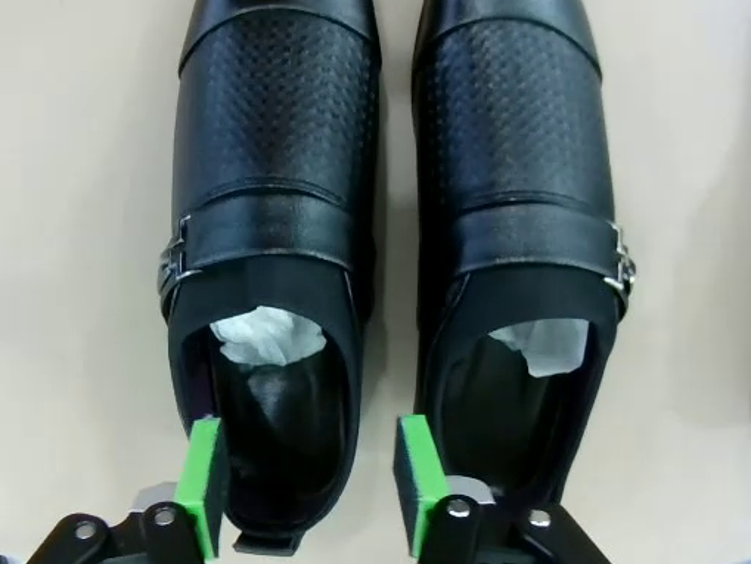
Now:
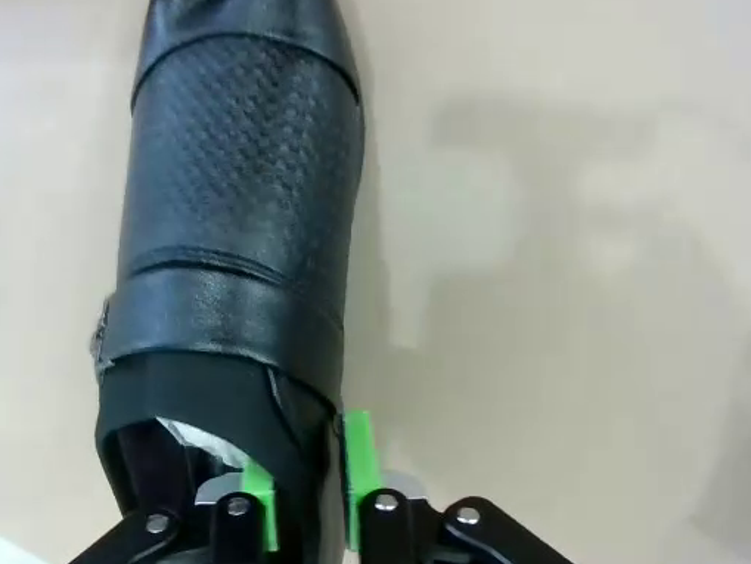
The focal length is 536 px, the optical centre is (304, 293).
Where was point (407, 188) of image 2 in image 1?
out of view
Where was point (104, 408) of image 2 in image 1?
on the gripper
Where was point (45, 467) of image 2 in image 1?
out of view
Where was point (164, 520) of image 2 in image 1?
on the gripper
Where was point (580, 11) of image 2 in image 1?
[41, 55]
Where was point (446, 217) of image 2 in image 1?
out of view
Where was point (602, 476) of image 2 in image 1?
[142, 378]
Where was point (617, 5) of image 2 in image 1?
[64, 40]
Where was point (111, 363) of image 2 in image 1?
on the gripper
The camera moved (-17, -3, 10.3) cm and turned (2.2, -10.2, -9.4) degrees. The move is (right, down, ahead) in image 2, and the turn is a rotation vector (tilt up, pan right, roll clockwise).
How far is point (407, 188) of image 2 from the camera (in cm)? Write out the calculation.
In image 1: out of view, so can't triangulate
Estimated depth: about 19.1 cm
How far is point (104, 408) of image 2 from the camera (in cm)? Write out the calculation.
In image 1: it moves with the camera, so can't triangulate
Estimated depth: about 12.7 cm
